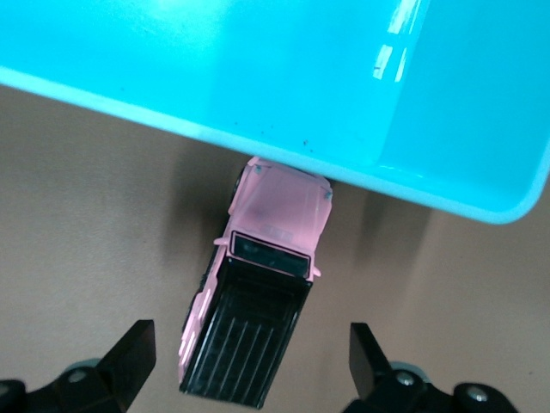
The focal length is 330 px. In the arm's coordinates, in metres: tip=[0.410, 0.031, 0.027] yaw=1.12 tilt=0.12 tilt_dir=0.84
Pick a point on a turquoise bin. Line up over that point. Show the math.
Turquoise bin: at (415, 101)
Going straight down, the gripper lands at: (255, 328)
Offset right in the picture ≈ 0.092 m
Offset up in the picture ≈ 0.113 m
Picture right, in the arm's axes = (cos(yaw), sin(yaw)) = (cos(1.12), sin(1.12)) = (0.436, 0.900)
Picture up, in the arm's axes = (-sin(yaw), cos(yaw)) = (-0.900, 0.436)
Move = offset right · picture right + offset up · picture up = 0.092 · (0.436, 0.900) + 0.113 · (-0.900, 0.436) = (-0.062, 0.132) m
Target = tip + move = (0.410, 0.031) + (-0.062, 0.132) = (0.348, 0.163) m
Length of the move = √((-0.062)² + 0.132²) = 0.146 m
Lined up already (within 0.02 m)? 0.146 ≥ 0.02, so no
